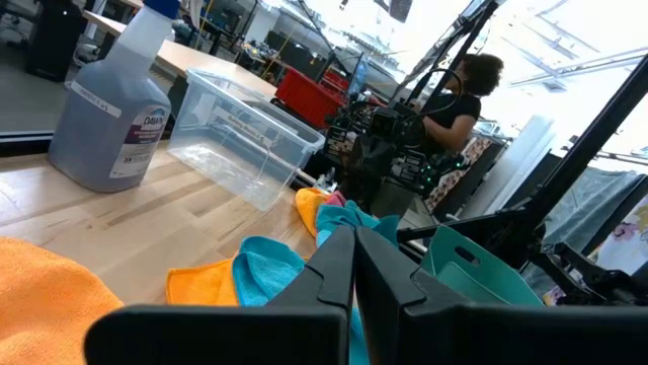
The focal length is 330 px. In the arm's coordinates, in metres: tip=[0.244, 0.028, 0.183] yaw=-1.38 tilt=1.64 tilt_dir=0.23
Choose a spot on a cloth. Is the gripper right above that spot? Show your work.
Cloth: at (198, 285)
Where the gripper would land: below the picture
Gap right in the picture: about -0.053 m
Gap up in the picture: about 0.200 m
Picture right, in the arm's axes = (cos(yaw), sin(yaw)) = (cos(-1.38), sin(-1.38)) = (0.190, -0.982)
Picture up, in the arm's axes = (-sin(yaw), cos(yaw)) = (0.982, 0.190)
Move = gap right * picture right + gap up * picture up = -0.053 * (0.190, -0.982) + 0.200 * (0.982, 0.190) = (0.186, 0.090) m
Target = tip + move = (0.244, 0.028) + (0.186, 0.090) = (0.430, 0.118) m
Length of the move = sqrt(0.186^2 + 0.090^2) = 0.207 m
Lined up (within 0.02 m)? 0.207 >= 0.02, so no
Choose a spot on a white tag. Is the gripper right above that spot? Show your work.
White tag: at (99, 102)
Where the gripper would land: below the picture
Gap right in the picture: about -0.243 m
Gap up in the picture: about 0.264 m
Picture right, in the arm's axes = (cos(yaw), sin(yaw)) = (cos(-1.38), sin(-1.38)) = (0.190, -0.982)
Picture up, in the arm's axes = (-sin(yaw), cos(yaw)) = (0.982, 0.190)
Move = gap right * picture right + gap up * picture up = -0.243 * (0.190, -0.982) + 0.264 * (0.982, 0.190) = (0.213, 0.289) m
Target = tip + move = (0.244, 0.028) + (0.213, 0.289) = (0.457, 0.317) m
Length of the move = sqrt(0.213^2 + 0.289^2) = 0.359 m
Lined up (within 0.02 m)? 0.359 >= 0.02, so no
